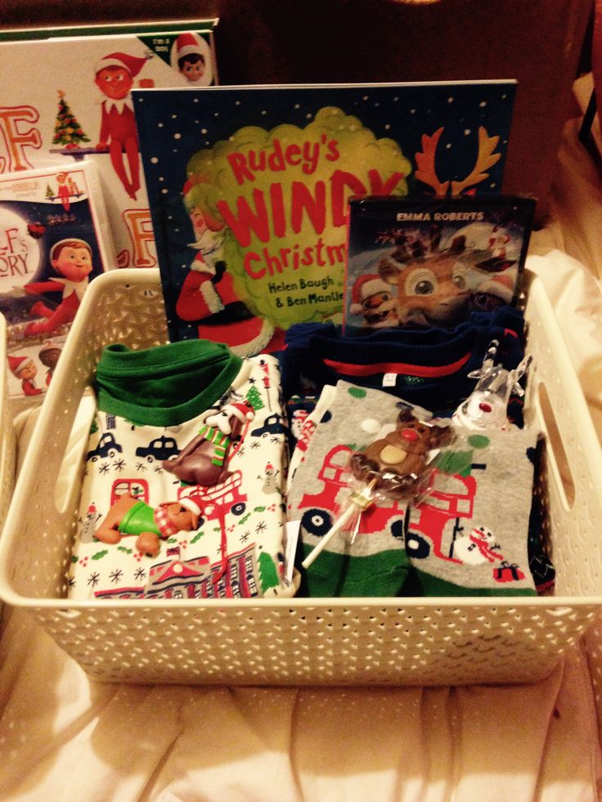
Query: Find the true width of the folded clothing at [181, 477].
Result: 5 in
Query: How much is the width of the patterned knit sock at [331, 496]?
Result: 3 in
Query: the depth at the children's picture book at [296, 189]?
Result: 26 in
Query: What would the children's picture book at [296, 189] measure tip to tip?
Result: 11 in
